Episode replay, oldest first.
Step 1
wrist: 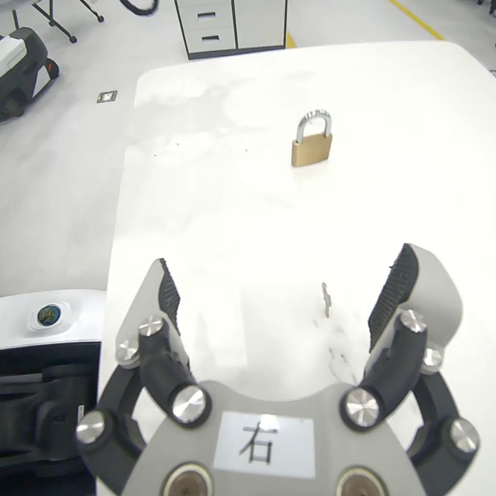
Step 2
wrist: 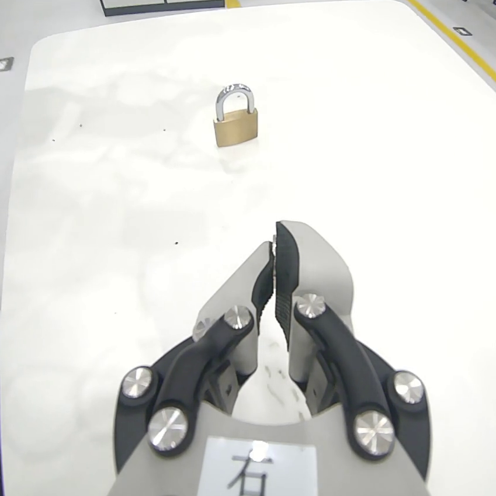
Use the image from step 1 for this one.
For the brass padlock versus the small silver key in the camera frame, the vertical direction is up.
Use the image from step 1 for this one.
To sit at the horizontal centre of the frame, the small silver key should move left.
